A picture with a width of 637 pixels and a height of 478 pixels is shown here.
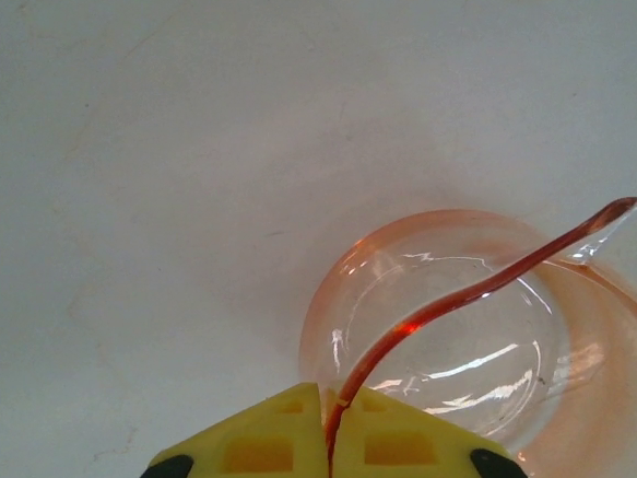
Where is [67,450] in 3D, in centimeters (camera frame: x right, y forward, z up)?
(-10.1, 17.1, -8.5)

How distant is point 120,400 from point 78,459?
3.1 centimetres

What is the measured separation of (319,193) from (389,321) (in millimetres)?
55

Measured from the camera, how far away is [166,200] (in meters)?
0.166

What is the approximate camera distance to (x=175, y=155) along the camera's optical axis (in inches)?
6.52

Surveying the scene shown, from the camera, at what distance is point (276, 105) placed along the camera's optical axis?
163 mm

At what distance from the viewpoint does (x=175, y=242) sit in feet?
0.546

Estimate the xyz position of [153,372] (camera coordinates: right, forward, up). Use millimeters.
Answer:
(-65, 168, -52)

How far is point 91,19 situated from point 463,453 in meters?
0.191

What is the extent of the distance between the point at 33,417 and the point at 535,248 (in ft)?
0.679

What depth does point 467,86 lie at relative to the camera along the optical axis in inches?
6.25

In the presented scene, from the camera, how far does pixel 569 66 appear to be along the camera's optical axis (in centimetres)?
15.6

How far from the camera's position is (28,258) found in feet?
0.557

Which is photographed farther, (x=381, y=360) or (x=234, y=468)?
(x=381, y=360)

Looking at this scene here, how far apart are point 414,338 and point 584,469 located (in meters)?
0.081

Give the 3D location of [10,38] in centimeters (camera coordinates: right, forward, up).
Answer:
(-12.0, 16.9, 7.8)

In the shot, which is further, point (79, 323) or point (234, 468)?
point (79, 323)

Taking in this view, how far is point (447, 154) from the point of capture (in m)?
0.159

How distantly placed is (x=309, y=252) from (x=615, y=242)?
4.46 inches

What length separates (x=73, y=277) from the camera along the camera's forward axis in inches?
6.65
